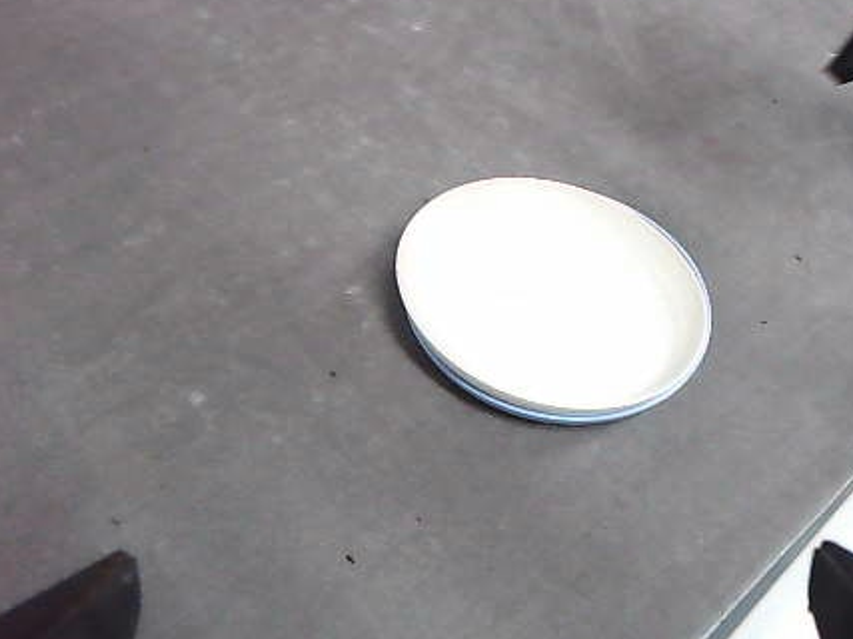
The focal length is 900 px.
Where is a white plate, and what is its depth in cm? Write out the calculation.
Pixel: (554, 302)
Edge pixels: (399, 251), (704, 352)
Size in pixels = sqrt((704 - 399)^2 + (352 - 251)^2) = 321 px
Actual size ≈ 20.1 cm
Distance from the camera = focal length * actual size / size in pixels = 900 * 20.1 / 321 = 56.4 cm
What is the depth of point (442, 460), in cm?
52.3
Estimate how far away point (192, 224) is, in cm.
61.3
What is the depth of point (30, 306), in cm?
55.7
